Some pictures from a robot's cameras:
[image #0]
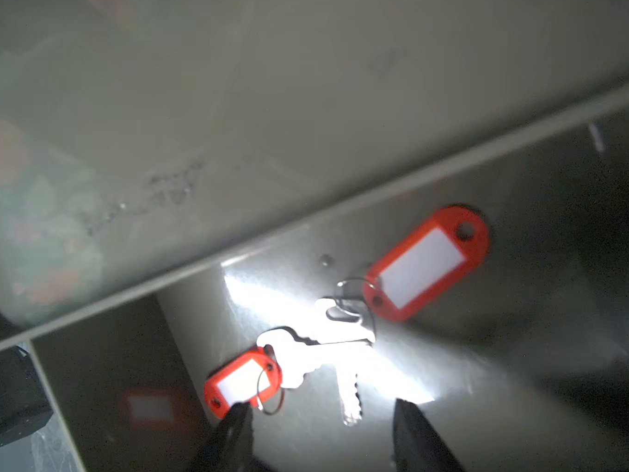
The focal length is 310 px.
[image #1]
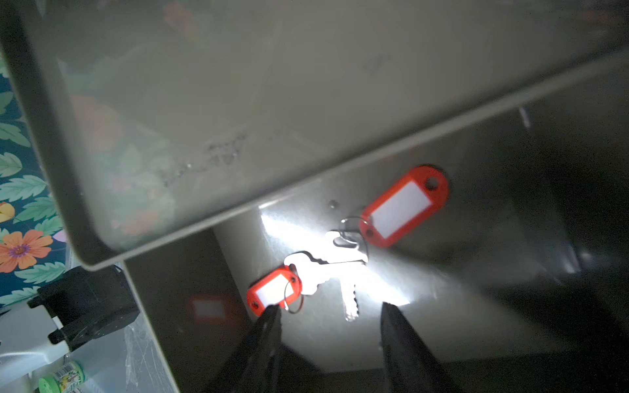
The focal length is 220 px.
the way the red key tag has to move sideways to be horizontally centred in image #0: left.
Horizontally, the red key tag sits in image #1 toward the right.
